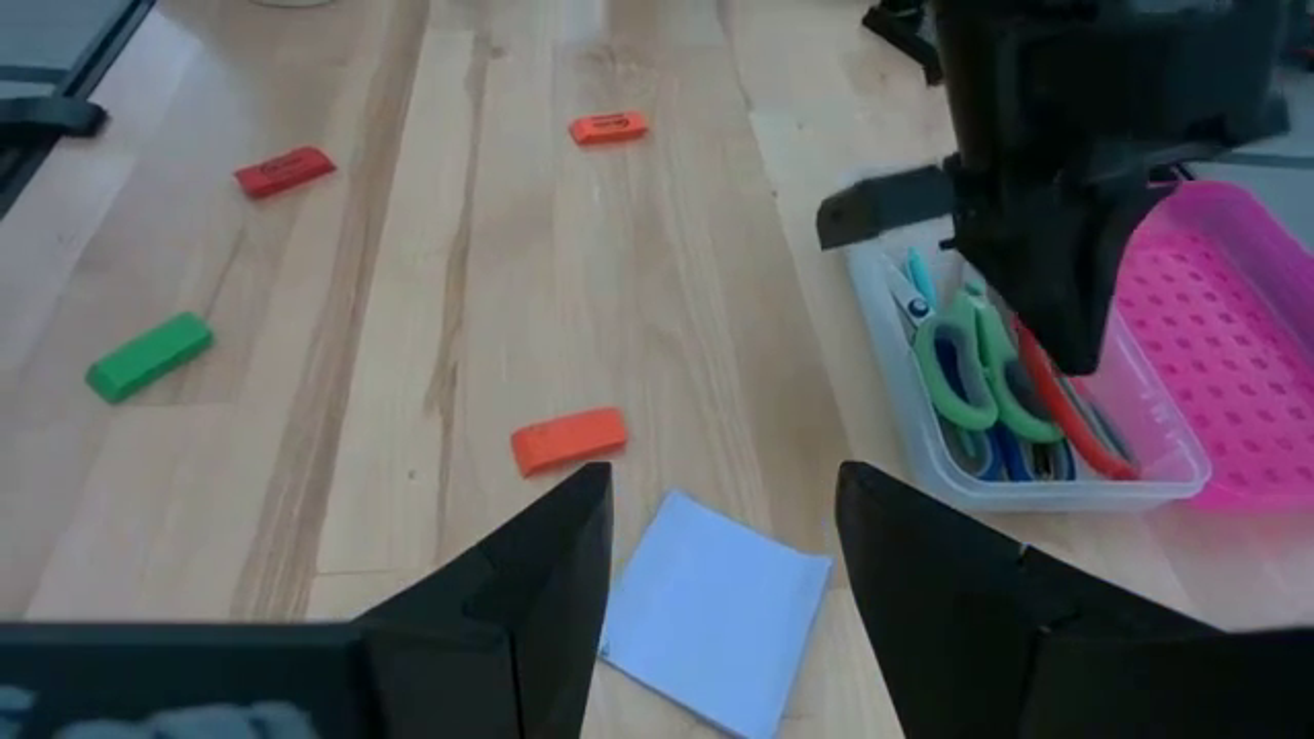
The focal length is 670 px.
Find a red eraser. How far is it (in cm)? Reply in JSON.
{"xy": [267, 177], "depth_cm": 36.8}
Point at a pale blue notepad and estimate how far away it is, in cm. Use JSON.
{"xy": [719, 592], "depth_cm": 26.7}
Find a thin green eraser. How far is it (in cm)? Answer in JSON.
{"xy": [167, 347], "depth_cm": 29.7}
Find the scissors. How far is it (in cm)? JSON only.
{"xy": [1089, 428], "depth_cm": 29.2}
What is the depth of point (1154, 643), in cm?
4.6
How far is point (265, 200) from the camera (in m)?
0.368
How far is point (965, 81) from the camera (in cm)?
25.6
